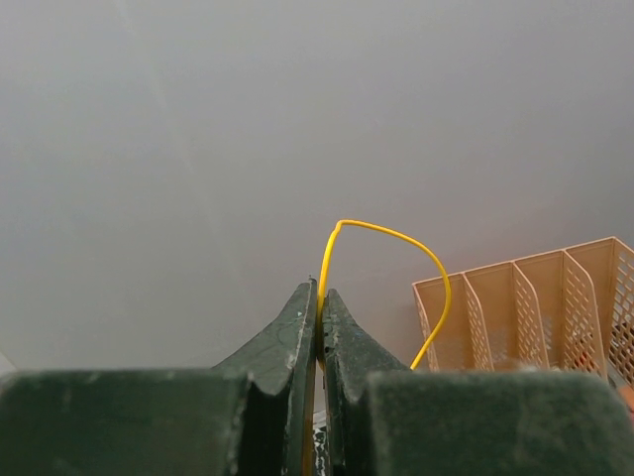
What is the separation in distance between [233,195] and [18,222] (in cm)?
29.7

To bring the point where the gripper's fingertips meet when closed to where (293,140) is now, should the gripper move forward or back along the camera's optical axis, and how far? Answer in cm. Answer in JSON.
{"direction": "forward", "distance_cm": 45.4}

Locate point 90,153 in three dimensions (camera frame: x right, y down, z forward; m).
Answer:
(-0.299, -0.112, 0.570)

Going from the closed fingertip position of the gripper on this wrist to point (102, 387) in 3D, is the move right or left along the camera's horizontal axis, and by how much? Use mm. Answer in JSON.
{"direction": "left", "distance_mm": 17}

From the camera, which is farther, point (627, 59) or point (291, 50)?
point (627, 59)

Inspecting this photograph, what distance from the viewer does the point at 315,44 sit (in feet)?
1.806

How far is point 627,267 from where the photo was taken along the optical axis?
64.1 centimetres

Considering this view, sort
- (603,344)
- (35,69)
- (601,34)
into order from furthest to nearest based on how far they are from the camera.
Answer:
(603,344)
(601,34)
(35,69)

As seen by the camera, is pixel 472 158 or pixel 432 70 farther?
pixel 472 158

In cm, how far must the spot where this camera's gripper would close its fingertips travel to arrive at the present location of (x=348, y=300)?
60.8

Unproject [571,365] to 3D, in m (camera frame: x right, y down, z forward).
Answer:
(0.453, 0.227, 0.746)

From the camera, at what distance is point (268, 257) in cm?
68.2

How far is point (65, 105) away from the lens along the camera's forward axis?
0.540 metres

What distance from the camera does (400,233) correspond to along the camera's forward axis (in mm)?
678

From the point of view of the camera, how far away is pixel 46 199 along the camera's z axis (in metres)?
0.588

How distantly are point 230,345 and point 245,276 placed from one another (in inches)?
5.61

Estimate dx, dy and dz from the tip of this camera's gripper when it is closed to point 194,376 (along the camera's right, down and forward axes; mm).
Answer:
(-10, -8, -116)

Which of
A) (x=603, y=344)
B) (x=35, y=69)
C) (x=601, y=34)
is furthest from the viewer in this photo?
(x=603, y=344)

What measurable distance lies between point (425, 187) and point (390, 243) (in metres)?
0.107

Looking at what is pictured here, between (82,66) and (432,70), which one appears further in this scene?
(432,70)

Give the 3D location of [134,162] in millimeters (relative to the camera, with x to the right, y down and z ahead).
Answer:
(-247, -103, 584)

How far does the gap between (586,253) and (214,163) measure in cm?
58.9

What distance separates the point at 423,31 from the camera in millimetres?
562

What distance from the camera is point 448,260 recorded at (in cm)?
73.8

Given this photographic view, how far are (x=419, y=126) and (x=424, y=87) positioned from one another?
0.054 metres

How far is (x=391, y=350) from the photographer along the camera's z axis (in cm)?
81.7

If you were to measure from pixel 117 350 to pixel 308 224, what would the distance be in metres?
0.383
